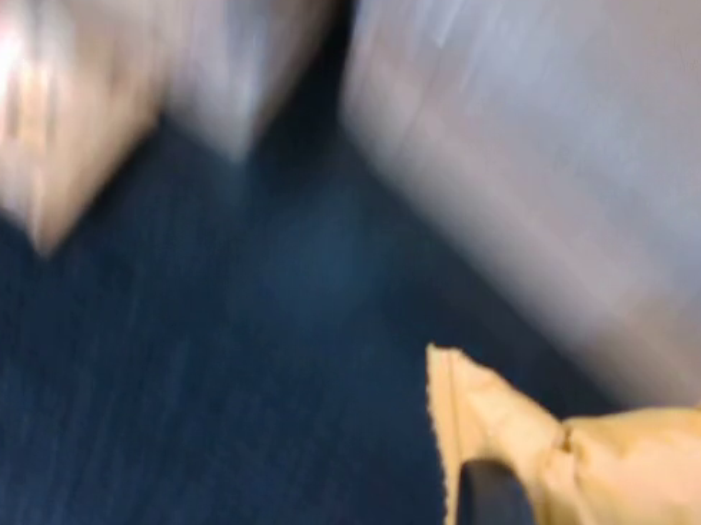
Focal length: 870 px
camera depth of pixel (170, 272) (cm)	32
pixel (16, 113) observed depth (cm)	32
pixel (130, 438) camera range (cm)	31
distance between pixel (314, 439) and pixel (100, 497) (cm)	8
